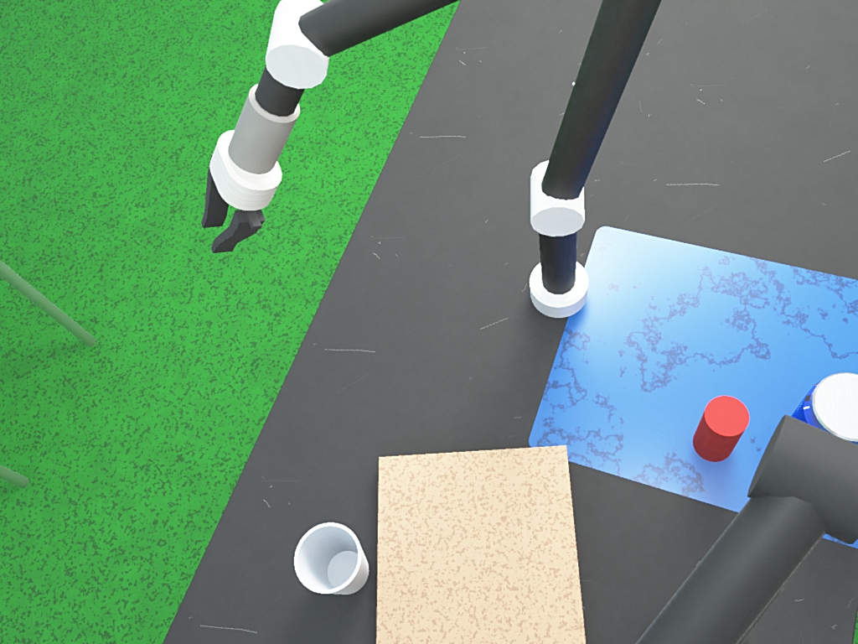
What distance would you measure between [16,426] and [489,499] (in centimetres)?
158.6

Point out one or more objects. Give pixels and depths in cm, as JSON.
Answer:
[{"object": "cup", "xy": [331, 560], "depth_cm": 86.1}]

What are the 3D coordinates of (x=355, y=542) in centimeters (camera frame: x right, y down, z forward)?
(-7.3, 21.8, 79.0)

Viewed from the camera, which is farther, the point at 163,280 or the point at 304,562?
the point at 163,280

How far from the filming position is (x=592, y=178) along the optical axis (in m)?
1.037

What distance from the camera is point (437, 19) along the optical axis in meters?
2.406

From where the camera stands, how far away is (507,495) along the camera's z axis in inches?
33.36

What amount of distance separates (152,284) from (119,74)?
0.819m

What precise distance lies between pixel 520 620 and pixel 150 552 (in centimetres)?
125.3

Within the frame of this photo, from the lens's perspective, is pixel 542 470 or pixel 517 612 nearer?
pixel 517 612

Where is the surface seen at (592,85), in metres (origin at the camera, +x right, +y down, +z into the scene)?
(0.129, -0.186, 0.628)

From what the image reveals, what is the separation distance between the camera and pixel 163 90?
2.451 metres

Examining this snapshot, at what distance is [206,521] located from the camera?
1.805 m

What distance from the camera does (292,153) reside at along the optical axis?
2.258 metres

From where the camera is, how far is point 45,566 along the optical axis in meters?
1.815

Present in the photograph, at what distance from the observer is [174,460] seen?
6.183ft

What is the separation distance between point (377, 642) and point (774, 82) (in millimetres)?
859
